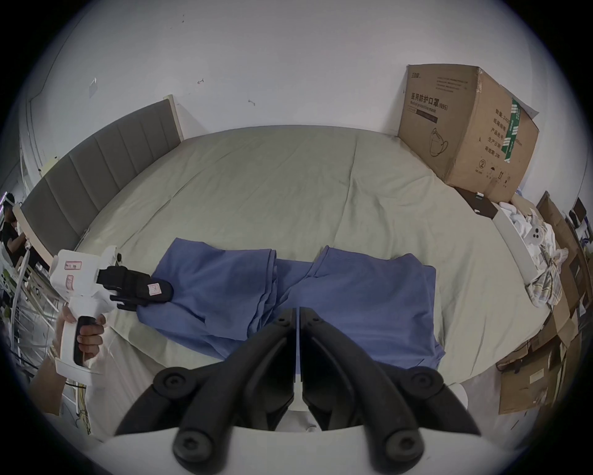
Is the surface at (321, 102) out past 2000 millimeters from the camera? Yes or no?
no

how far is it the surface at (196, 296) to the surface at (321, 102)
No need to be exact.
about 1102 millimeters

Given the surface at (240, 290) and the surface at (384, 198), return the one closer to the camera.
the surface at (240, 290)

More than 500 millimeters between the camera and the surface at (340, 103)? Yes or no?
yes

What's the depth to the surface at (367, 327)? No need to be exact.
about 182 millimeters

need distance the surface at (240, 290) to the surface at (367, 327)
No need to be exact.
about 172 millimeters

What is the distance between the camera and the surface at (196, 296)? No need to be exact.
about 221 millimeters

